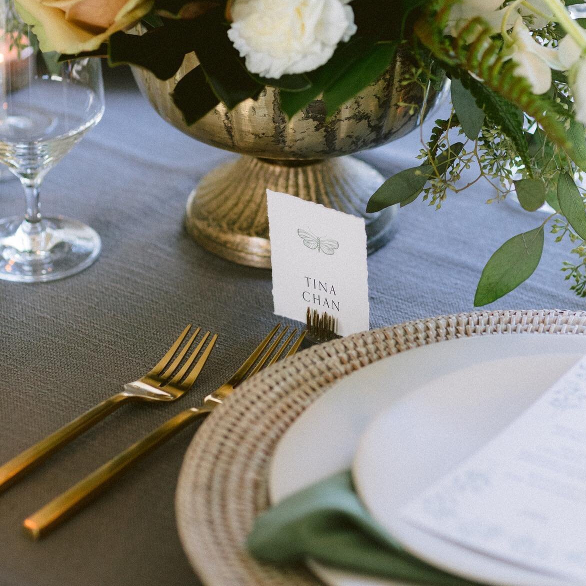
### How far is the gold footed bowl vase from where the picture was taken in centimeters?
89.5cm.

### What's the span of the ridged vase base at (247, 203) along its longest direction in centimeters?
13.1cm.

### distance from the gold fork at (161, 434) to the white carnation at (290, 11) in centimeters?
23.1cm.

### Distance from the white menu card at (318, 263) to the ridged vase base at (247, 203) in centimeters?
14.2cm.

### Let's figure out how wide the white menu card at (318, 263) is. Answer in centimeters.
5.9cm.

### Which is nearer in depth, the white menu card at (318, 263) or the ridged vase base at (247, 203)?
The white menu card.

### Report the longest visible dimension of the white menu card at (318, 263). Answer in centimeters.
8.8cm.

